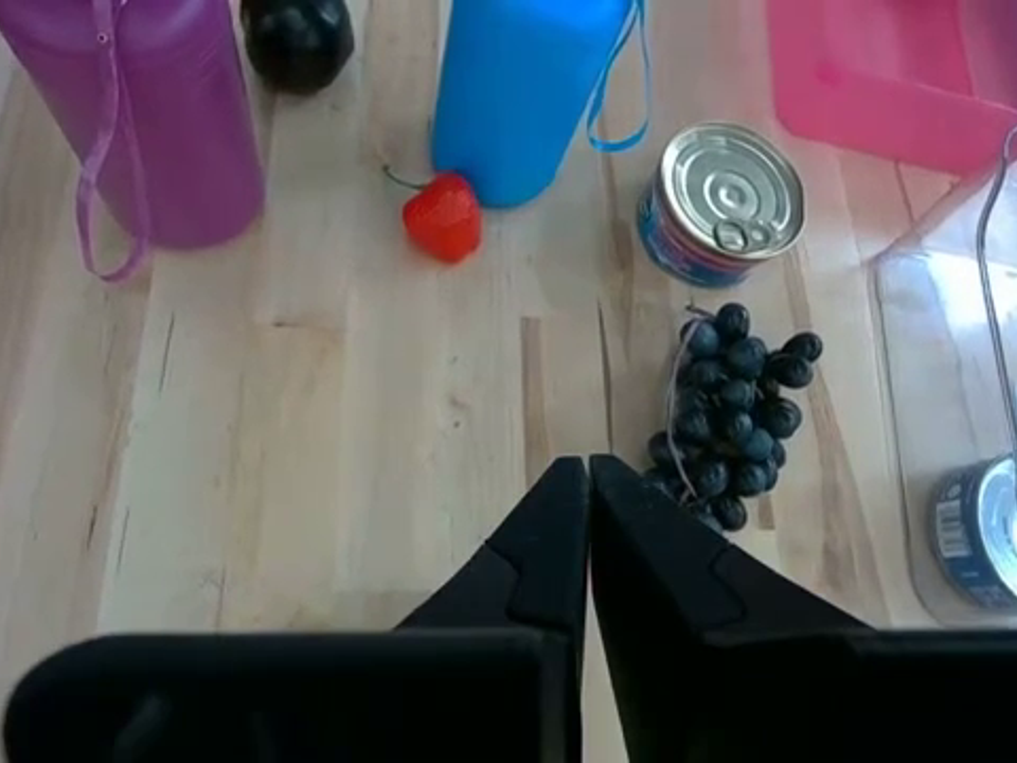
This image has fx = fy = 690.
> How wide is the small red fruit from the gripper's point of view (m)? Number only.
0.037
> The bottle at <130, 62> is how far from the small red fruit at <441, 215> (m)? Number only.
0.147
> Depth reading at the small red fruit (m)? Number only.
0.337
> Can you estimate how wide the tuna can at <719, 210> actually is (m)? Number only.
0.083
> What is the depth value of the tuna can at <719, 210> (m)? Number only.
0.367
